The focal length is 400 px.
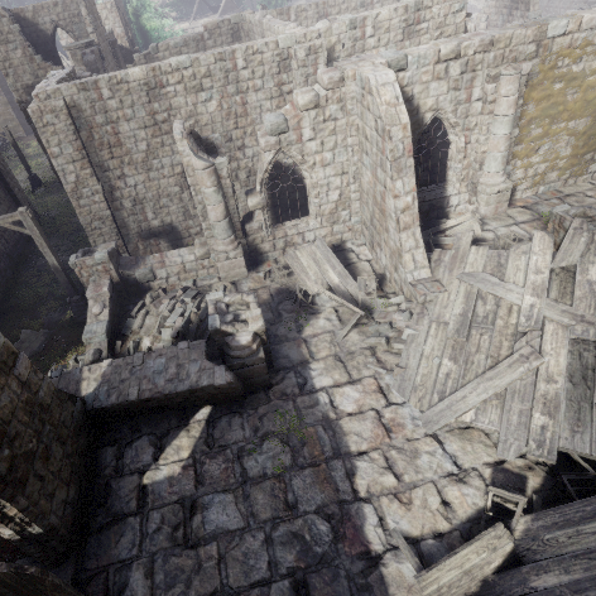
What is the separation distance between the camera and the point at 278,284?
14.2 m

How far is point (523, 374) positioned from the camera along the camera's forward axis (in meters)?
9.39

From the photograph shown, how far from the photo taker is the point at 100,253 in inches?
524

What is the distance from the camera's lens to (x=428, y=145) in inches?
726

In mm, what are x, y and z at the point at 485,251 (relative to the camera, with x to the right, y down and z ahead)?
(5205, -1338, 11821)

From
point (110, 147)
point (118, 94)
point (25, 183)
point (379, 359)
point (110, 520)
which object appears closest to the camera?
point (110, 520)

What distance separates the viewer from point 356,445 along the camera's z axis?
376 inches

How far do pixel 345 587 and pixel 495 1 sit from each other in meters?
38.3

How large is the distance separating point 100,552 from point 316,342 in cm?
713

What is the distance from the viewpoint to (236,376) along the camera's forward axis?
32.6ft

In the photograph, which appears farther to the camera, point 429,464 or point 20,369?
point 429,464

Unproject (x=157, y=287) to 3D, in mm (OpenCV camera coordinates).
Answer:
(-5403, -437, 14945)

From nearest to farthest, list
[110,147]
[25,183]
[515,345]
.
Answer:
[515,345] < [110,147] < [25,183]

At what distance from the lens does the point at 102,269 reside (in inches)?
536

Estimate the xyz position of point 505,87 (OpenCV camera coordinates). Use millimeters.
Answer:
(6485, -6675, 13043)

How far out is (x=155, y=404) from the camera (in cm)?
1027

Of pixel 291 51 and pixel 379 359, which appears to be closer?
pixel 379 359

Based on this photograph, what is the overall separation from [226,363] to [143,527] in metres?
3.90

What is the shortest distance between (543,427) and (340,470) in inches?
166

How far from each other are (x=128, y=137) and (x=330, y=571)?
14956mm

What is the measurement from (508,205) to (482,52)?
589 centimetres

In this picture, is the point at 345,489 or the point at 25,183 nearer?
the point at 345,489

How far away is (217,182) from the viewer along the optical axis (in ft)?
41.0
